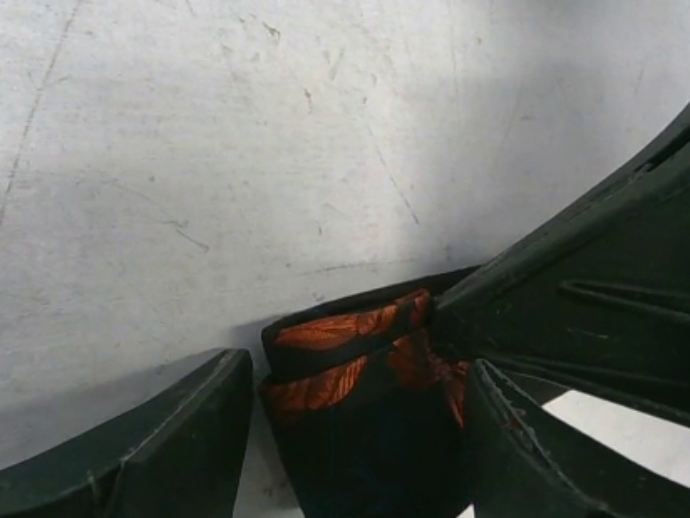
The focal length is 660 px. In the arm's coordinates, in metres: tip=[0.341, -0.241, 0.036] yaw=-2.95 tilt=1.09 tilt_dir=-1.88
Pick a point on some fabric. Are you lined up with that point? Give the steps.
Fabric: pixel (359, 396)
Spot straight below the gripper: (354, 370)
Error right in the picture ~ -0.007 m
Error up in the picture ~ -0.005 m
Picture right, in the arm's axes = (cos(yaw), sin(yaw)) = (cos(-2.95), sin(-2.95)) = (-0.982, -0.190)
Picture up, in the arm's axes = (-sin(yaw), cos(yaw)) = (0.190, -0.982)
Move = error right * picture right + error up * picture up = -0.007 * (-0.982, -0.190) + (-0.005) * (0.190, -0.982) = (0.006, 0.006) m
Goal = tip + move = (0.341, -0.241) + (0.006, 0.006) = (0.347, -0.235) m
Length of the move = sqrt(0.006**2 + 0.006**2) = 0.008 m
Lined up (within 0.02 m)? 0.008 < 0.02, so yes
